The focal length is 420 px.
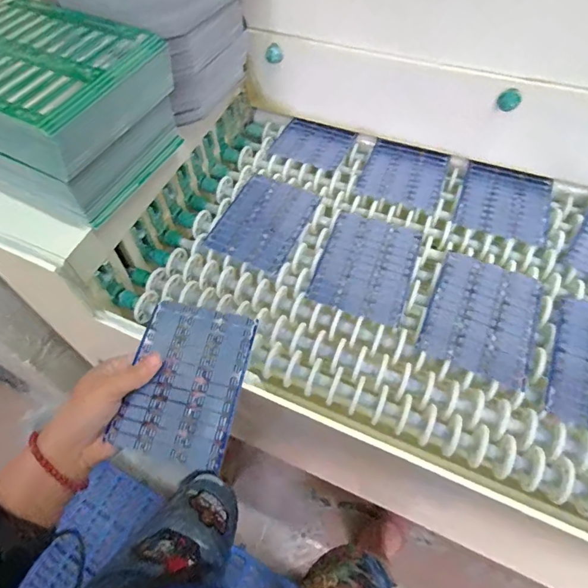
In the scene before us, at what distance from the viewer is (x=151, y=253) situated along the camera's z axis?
0.56 m

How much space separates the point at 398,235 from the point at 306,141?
0.22 meters

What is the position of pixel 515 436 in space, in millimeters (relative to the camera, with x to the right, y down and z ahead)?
(214, 138, 438)

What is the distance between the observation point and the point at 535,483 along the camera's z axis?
40.8cm

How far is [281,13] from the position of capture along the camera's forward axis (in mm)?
544

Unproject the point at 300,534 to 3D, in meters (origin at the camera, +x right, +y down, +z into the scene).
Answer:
(0.014, 0.671, 1.218)

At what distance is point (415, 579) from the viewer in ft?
3.98

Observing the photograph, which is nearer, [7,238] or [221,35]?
[7,238]

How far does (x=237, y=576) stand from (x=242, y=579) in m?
0.02

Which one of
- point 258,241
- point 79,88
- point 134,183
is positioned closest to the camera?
point 79,88

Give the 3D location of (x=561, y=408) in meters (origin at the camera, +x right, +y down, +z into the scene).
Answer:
(0.257, 0.110, 0.438)

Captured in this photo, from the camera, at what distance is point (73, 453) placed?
355mm

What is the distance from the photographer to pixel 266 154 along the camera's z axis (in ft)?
2.10

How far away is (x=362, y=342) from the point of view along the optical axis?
0.48 m

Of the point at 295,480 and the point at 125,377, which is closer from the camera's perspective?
the point at 125,377

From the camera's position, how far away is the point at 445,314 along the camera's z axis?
19.11 inches

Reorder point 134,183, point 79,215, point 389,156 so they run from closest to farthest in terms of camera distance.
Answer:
point 79,215, point 134,183, point 389,156

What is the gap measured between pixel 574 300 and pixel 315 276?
290 mm

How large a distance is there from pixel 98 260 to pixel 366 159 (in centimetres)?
40.9

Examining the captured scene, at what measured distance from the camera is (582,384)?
44.6 cm

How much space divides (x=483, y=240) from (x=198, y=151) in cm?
39.7

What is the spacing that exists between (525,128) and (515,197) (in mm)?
113

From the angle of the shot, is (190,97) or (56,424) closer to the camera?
(56,424)
